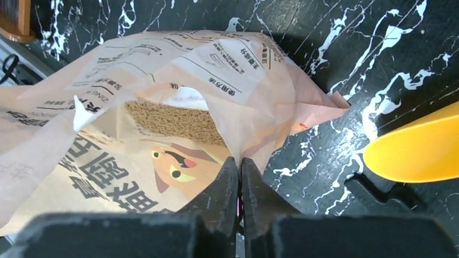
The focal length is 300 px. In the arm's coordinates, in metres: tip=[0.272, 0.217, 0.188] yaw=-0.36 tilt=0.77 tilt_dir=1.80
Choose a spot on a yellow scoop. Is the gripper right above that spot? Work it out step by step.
Yellow scoop: pixel (439, 147)
Going straight down, the gripper lands at: (265, 149)
Gap right in the picture: about 0.099 m
Gap up in the picture: about -0.019 m
Picture right, in the arm's axes = (cos(yaw), sin(yaw)) = (cos(-0.36), sin(-0.36)) = (0.936, -0.352)
Picture up, in the arm's axes = (-sin(yaw), cos(yaw)) = (0.352, 0.936)
Move = gap right * picture right + gap up * picture up = 0.099 * (0.936, -0.352) + (-0.019) * (0.352, 0.936) = (0.086, -0.053) m
Target = tip + move = (0.272, 0.217) + (0.086, -0.053) = (0.358, 0.164) m
Length of the move = sqrt(0.086^2 + (-0.053)^2) = 0.101 m
Lined up (within 0.02 m)? 0.101 >= 0.02, so no
